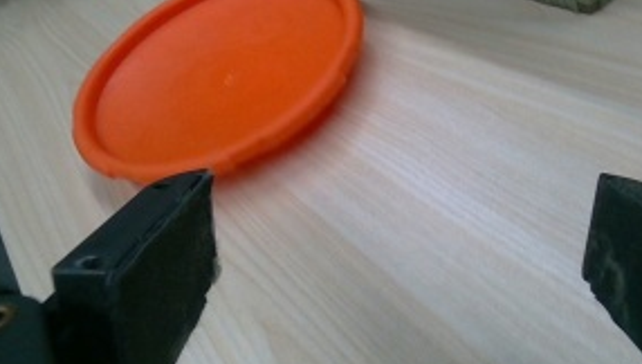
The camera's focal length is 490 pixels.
the surface at [416, 133] → the surface at [452, 212] length: 4.0cm
distance camera to the surface at [126, 124]: 24.0cm
the surface at [304, 140] depth estimate: 21.1cm
the surface at [535, 237] to the surface at [214, 73] straight line: 17.6cm
